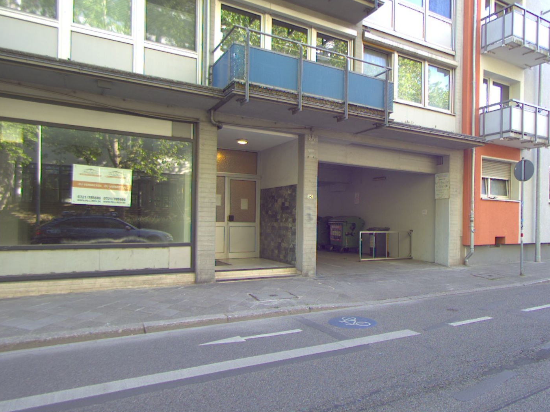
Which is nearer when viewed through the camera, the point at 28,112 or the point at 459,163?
the point at 28,112

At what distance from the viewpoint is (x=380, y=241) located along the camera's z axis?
14.2m

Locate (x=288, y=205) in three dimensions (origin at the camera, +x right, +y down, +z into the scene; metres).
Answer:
(0.35, -0.02, 10.01)

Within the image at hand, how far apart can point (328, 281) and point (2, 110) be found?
270 inches

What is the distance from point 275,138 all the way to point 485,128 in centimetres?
684

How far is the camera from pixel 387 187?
14.4 m

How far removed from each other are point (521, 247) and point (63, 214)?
20.2 meters

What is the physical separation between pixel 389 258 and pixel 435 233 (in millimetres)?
1671

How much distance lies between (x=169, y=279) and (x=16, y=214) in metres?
6.39

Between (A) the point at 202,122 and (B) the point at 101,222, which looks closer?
(A) the point at 202,122

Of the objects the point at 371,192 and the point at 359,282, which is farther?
the point at 371,192

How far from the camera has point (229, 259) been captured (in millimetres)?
11065

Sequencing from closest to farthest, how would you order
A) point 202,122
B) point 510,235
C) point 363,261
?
point 202,122 < point 363,261 < point 510,235

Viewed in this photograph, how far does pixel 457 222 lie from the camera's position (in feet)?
39.3

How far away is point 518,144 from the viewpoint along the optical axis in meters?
12.8

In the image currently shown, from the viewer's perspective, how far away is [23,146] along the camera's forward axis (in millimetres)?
11532

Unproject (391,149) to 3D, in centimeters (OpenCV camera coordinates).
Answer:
(349, -163, 1143)

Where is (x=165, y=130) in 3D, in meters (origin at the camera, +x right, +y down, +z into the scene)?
(-2.22, -1.47, 8.14)

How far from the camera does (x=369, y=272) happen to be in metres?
9.88

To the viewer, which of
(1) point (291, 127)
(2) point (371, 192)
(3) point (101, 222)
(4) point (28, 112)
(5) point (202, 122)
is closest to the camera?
(4) point (28, 112)

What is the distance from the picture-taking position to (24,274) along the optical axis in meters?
7.06

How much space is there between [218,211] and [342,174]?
7030 mm

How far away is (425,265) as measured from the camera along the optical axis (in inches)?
444
